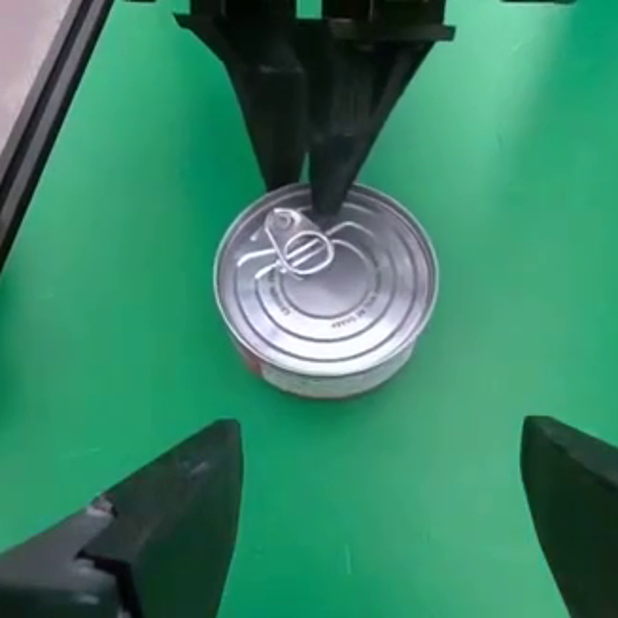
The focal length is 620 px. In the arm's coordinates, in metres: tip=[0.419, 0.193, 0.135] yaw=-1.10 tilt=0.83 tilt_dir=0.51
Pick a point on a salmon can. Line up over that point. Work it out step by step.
Salmon can: at (324, 280)
Going straight down, the gripper lands at: (371, 547)
Offset right in the image ~ -0.015 m
Offset up in the image ~ 0.086 m
Image right, in the arm's axes = (cos(yaw), sin(yaw)) = (cos(-1.10), sin(-1.10)) = (0.454, -0.891)
Image up, in the arm's axes = (-sin(yaw), cos(yaw)) = (0.891, 0.454)
Move = offset right * image right + offset up * image up = -0.015 * (0.454, -0.891) + 0.086 * (0.891, 0.454) = (0.070, 0.052) m
Target = tip + move = (0.419, 0.193) + (0.070, 0.052) = (0.489, 0.245) m
Distance to move = sqrt(0.070**2 + 0.052**2) = 0.087 m
Lined up before moving (within 0.02 m)? 0.087 >= 0.02, so no
